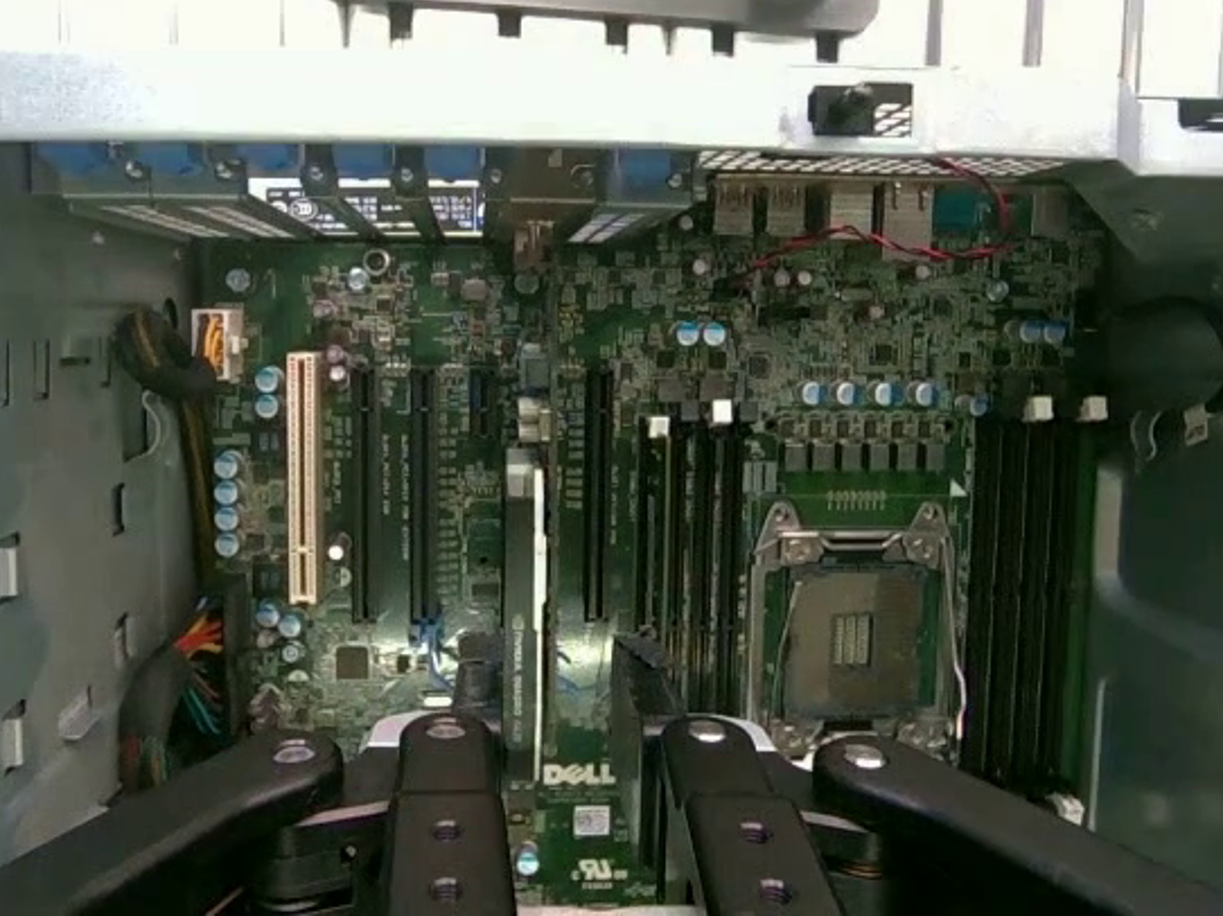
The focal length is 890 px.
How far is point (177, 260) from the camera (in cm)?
29.6
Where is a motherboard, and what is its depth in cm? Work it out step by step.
Pixel: (689, 436)
Edges: (215, 573), (972, 516)
Apparent span = sqrt((972 - 215)^2 + (573 - 516)^2) = 759 px
Actual span: about 27.4 cm
Distance = focal length * actual span / apparent span = 890 * 27.4 / 759 = 32.1 cm
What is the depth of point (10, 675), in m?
0.194
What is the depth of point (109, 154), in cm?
19.5
